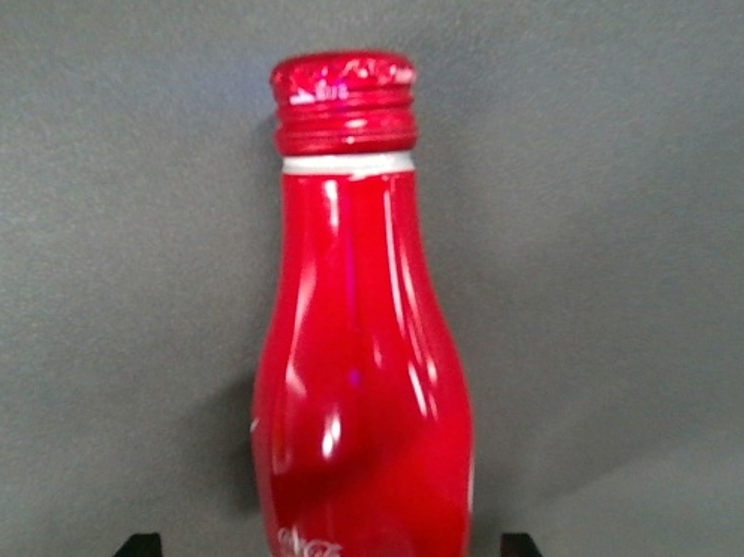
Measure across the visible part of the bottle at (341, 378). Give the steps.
Real size ≈ 4.5 cm
Endpoints: (256, 378), (463, 378)
Size in the image = 463 - 256 = 207 px
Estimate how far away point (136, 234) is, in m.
0.14
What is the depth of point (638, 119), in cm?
14.0
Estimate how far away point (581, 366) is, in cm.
16.1
